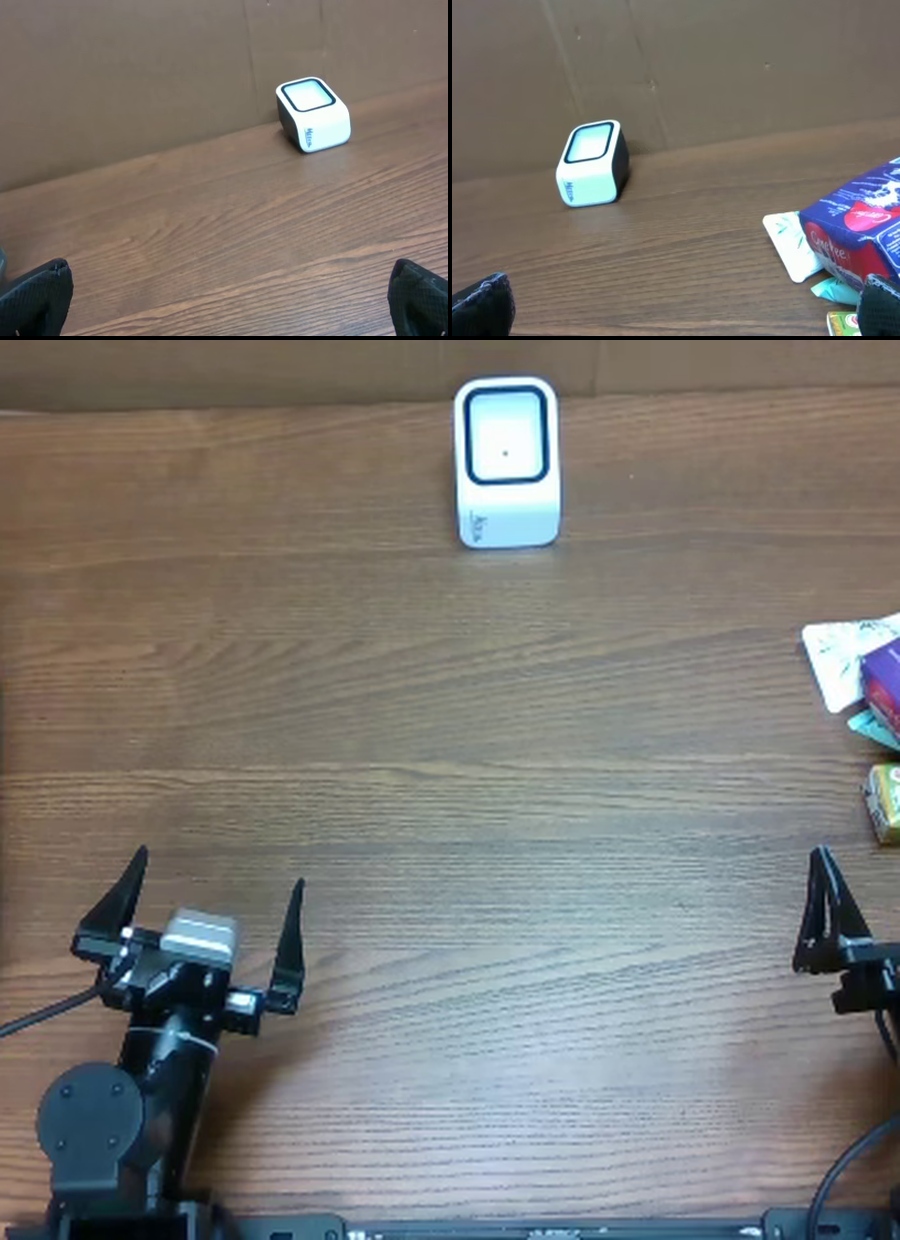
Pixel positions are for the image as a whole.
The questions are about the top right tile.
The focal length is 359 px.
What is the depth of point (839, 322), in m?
0.23
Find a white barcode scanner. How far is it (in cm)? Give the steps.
Pixel: (591, 163)
Edge pixels: (556, 169), (629, 158)
Size in pixels = √((629 - 556)² + (169 - 158)²) = 74 px
Physical size ≈ 11.3 cm
Depth = focal length · physical size / size in pixels = 359 · 11.3 / 74 = 54.8 cm
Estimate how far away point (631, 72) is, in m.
0.61
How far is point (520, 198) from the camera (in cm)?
62.2
